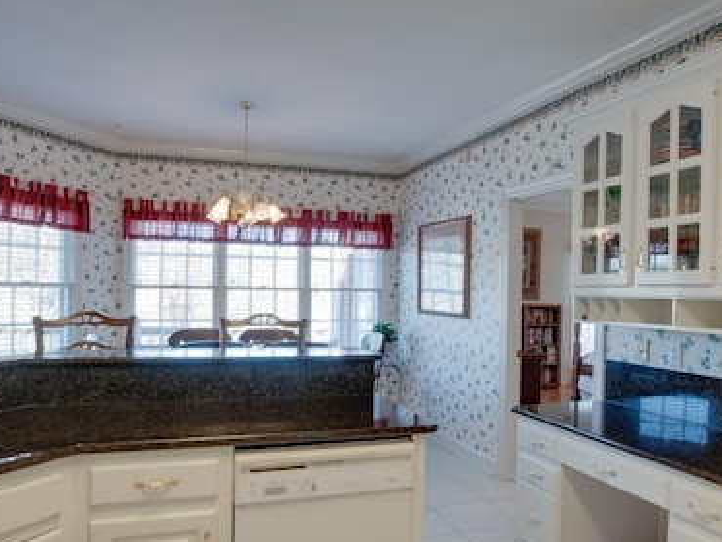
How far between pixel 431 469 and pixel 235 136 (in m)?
3.20

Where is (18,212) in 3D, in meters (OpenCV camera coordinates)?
(-2.53, -0.42, 4.17)

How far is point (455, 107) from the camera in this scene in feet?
13.7

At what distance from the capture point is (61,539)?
63.9 inches

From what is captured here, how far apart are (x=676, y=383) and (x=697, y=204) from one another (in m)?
0.94

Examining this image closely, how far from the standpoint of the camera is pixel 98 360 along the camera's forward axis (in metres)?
2.18

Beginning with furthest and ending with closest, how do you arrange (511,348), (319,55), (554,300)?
(554,300) → (511,348) → (319,55)

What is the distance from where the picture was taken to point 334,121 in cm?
451

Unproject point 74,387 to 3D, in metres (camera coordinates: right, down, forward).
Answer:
(-1.12, 0.46, 2.19)

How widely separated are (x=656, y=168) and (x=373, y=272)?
3651 millimetres

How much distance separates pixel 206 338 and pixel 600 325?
8.64ft

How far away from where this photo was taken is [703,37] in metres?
2.78

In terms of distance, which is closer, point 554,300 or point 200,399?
point 200,399

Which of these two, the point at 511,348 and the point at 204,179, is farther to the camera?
the point at 204,179

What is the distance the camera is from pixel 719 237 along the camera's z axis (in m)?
2.27

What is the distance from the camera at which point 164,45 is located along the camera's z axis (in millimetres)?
3131

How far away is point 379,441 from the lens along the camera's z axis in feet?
6.45

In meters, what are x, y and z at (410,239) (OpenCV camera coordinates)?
(0.49, -0.30, 5.74)

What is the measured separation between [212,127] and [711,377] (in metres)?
3.85

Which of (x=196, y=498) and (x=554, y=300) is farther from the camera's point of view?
(x=554, y=300)

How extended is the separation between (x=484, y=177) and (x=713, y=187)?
228cm

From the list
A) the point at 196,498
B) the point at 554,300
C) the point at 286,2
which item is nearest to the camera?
the point at 196,498

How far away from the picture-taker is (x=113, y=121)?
4.56 meters
